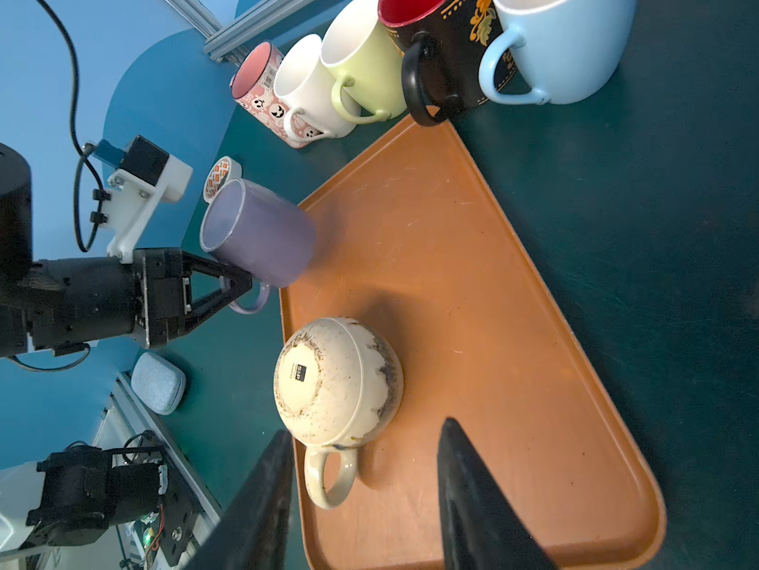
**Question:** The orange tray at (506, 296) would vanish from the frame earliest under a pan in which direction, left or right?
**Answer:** left

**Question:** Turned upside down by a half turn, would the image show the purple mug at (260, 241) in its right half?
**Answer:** yes

